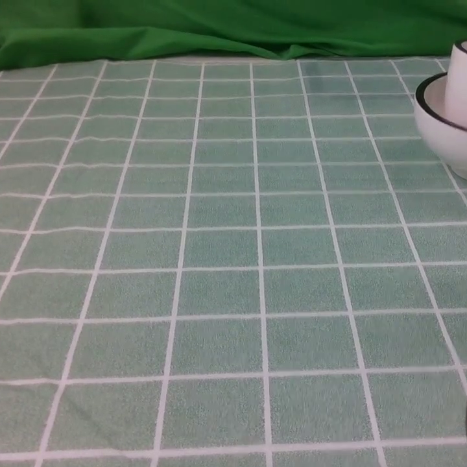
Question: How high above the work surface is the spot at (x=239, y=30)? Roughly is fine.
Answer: About 25mm.

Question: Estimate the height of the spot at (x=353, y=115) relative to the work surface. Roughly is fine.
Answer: About 0mm.

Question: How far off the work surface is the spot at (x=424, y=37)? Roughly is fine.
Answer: About 20mm.

